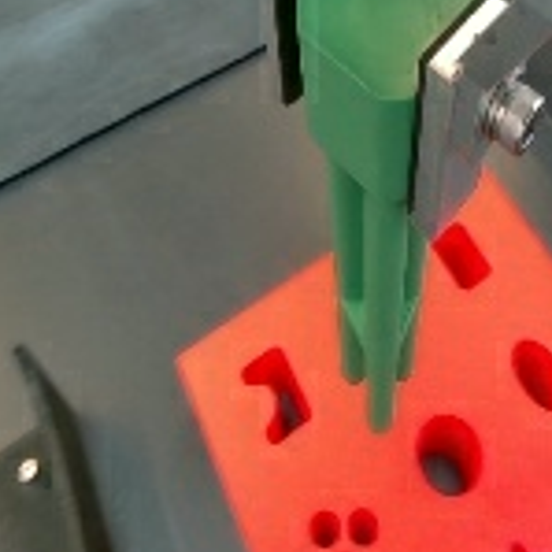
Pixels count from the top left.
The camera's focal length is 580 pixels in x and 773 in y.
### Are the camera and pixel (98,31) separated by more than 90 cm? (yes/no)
No.

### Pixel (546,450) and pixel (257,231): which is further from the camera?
Pixel (257,231) is further.

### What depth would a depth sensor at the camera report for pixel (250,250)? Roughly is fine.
The camera is 44 cm from pixel (250,250).

